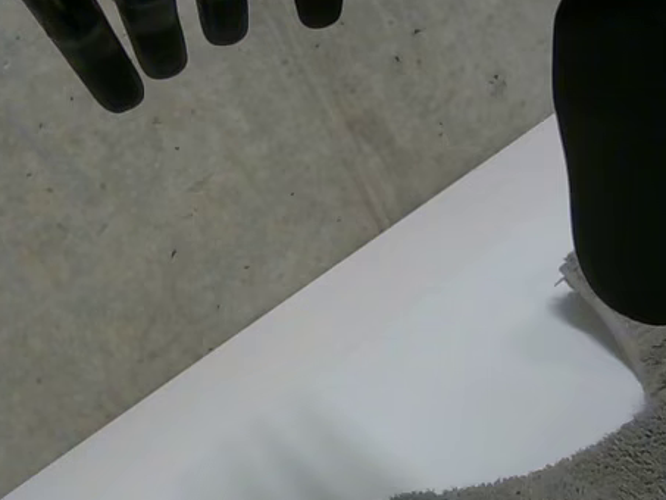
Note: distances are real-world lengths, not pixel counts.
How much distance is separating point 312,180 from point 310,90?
9.1 centimetres

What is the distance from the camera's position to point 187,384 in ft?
1.714

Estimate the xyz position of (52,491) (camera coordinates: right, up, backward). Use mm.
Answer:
(-225, -194, -460)

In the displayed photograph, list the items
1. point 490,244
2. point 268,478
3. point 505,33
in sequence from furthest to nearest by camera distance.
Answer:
point 505,33 → point 490,244 → point 268,478

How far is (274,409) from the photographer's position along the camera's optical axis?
1.392ft

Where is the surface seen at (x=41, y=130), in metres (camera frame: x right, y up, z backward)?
(-0.246, 0.101, -0.484)

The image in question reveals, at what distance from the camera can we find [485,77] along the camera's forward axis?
2.203 feet

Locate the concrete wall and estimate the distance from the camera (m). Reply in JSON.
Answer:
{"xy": [84, 256], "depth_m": 0.508}

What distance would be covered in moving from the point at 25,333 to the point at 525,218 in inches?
17.43

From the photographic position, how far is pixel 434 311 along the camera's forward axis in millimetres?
444

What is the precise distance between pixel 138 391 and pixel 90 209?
0.173 m

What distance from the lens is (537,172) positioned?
578 millimetres

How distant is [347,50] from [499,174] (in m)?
0.208

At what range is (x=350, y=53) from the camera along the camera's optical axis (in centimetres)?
59.8

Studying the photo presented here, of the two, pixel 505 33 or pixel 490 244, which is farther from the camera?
pixel 505 33

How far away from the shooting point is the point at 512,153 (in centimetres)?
65.9

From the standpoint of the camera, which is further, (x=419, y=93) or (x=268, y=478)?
(x=419, y=93)

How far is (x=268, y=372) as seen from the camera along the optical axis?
47.5cm
